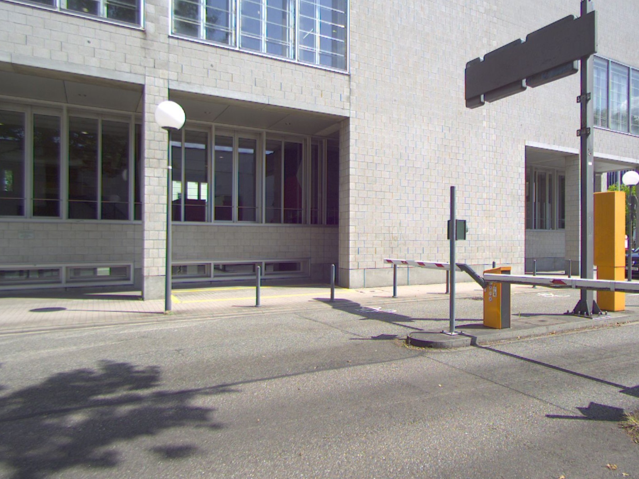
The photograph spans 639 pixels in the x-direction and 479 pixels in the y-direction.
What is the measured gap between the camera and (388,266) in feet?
44.4

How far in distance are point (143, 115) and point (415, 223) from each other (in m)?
8.18

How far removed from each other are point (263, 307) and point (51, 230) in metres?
6.43

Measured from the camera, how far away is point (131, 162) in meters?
12.8

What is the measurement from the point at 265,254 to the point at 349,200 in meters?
3.46

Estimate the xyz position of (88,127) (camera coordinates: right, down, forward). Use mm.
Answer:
(-7919, -3715, 15968)

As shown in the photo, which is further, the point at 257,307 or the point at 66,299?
the point at 66,299

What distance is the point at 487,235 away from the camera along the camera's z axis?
605 inches

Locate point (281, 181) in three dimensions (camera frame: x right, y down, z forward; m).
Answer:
(-1.48, -2.22, 17.87)

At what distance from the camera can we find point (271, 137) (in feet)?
49.5

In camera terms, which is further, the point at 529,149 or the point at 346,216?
the point at 529,149

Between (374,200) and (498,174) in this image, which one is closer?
(374,200)

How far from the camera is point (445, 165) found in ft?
47.5

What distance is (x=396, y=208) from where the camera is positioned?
13.6m

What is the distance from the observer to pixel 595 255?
851 cm

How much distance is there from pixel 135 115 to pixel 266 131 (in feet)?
12.9

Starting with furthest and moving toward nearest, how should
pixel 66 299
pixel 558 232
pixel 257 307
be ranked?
pixel 558 232
pixel 66 299
pixel 257 307

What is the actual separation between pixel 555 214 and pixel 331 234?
1310 cm

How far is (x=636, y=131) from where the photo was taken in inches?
800

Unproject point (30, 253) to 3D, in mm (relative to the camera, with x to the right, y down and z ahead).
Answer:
(-7239, 326, 11784)

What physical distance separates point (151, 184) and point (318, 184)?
6571 millimetres

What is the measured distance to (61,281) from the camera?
12.1 m

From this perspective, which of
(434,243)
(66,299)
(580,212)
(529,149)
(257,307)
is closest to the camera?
(580,212)
